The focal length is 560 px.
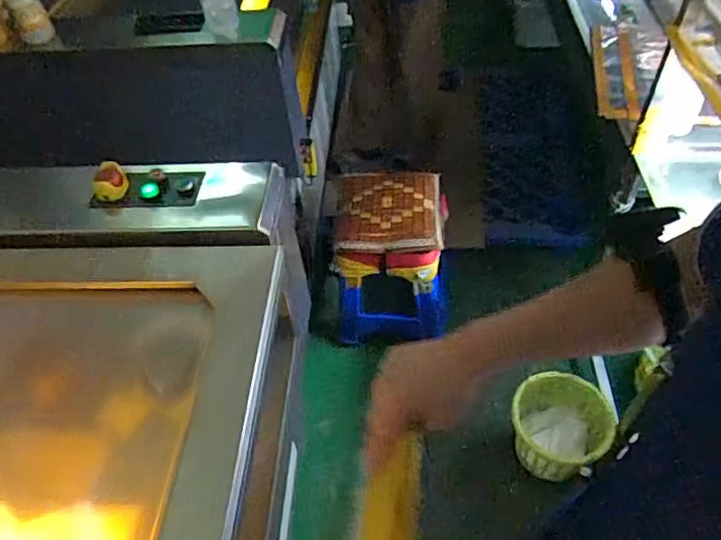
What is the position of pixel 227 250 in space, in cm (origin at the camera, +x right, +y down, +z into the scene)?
(-20.2, -3.0, 85.5)

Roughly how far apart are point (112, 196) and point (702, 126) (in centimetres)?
135.2

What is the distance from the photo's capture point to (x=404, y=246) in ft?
5.129

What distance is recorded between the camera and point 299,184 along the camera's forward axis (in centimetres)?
162.1

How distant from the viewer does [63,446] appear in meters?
0.958

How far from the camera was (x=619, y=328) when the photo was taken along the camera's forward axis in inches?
20.39

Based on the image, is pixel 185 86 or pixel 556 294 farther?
pixel 185 86

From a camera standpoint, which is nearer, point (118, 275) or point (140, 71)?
point (118, 275)

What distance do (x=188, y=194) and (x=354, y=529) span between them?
3.683 feet

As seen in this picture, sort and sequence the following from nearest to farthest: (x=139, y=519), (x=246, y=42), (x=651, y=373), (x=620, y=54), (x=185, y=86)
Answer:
(x=651, y=373) → (x=139, y=519) → (x=246, y=42) → (x=185, y=86) → (x=620, y=54)

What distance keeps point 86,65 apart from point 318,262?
76.3 centimetres

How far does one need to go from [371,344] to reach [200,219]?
70.8 centimetres

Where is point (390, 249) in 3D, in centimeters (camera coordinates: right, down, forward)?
(8.4, -5.7, 156.5)

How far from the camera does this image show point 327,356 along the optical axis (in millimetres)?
1829

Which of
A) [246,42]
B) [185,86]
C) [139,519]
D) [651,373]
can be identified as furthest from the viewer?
[185,86]

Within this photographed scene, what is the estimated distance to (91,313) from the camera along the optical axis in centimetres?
92.2

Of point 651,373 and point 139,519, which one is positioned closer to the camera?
point 651,373

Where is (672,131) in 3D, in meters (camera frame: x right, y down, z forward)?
(0.764, -0.340, 1.377)

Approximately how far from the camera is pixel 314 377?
69.81 inches

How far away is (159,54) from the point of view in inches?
50.83

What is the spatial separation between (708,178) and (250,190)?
4.283ft

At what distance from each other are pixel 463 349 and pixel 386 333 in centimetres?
136.8

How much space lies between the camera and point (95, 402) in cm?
96.9
